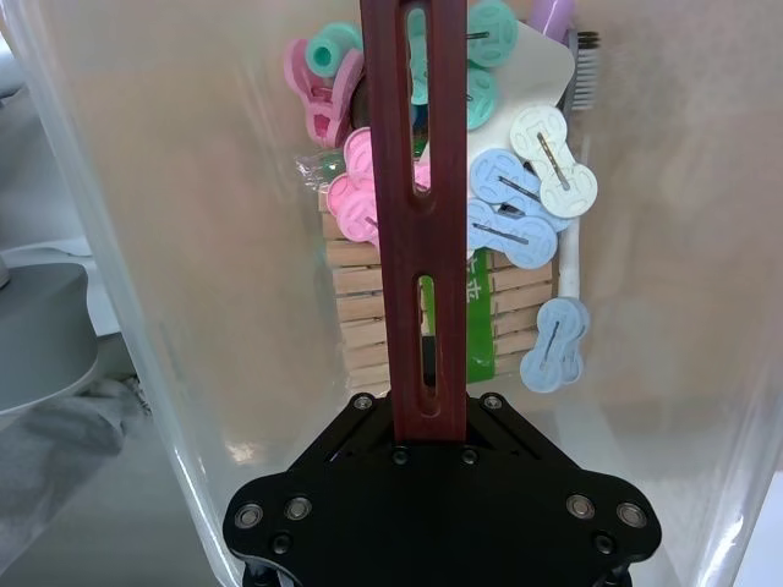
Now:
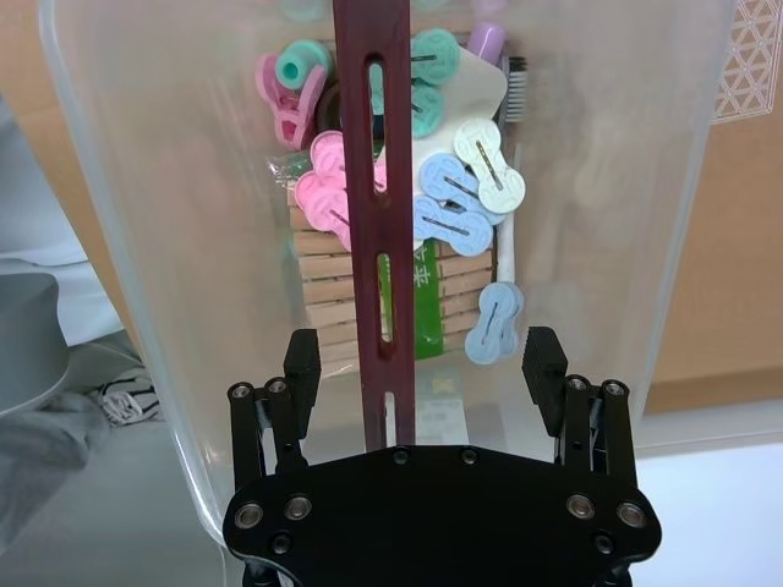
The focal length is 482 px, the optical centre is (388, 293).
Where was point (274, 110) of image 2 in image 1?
[305, 103]
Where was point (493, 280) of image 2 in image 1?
[554, 295]
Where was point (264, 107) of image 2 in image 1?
[295, 99]
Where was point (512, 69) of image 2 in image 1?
[581, 46]
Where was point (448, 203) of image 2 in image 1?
[503, 207]
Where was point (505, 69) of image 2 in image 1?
[573, 46]
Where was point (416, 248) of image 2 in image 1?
[467, 258]
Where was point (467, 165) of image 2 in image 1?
[527, 162]
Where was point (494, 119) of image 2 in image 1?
[559, 106]
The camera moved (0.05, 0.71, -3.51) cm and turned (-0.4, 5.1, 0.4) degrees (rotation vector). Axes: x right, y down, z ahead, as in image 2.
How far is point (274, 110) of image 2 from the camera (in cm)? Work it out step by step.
In image 1: (305, 103)
Lens distortion: small
Corrected for the turn = (305, 103) rotated by (0.4, -5.1, -0.4) degrees = (258, 96)
Disparity in x = 258 - 274 = -16 px
Pixels from centre = 258 - 388 = -130 px
Depth = (focal length * move right - pixels from centre * move ahead) / disparity = (482 * 0.05 - (-130) * (-3.51)) / (-16) = (24.1 - 456.3) / (-16) = -432.2 / (-16) = 27.0 cm
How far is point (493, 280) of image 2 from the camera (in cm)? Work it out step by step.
In image 1: (554, 295)
Lens distortion: small
Corrected for the turn = (554, 295) rotated by (0.4, -5.1, -0.4) degrees = (507, 291)
Disparity in x = 507 - 493 = 14 px
Pixels from centre = 507 - 388 = 119 px
Depth = (focal length * move right - pixels from centre * move ahead) / disparity = (482 * 0.05 - 119 * (-3.51)) / 14 = (24.1 - (-417.69)) / 14 = 441.79 / 14 = 31.6 cm
